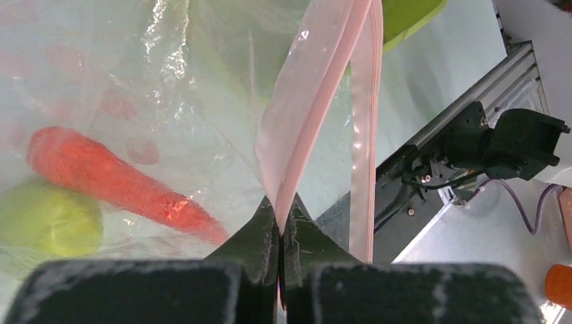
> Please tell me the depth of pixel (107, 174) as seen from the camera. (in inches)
12.7
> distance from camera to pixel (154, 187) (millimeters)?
341
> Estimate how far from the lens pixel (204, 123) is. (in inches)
14.3
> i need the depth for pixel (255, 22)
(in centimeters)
38.3
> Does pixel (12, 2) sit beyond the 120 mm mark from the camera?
yes
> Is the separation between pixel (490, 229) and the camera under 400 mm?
no
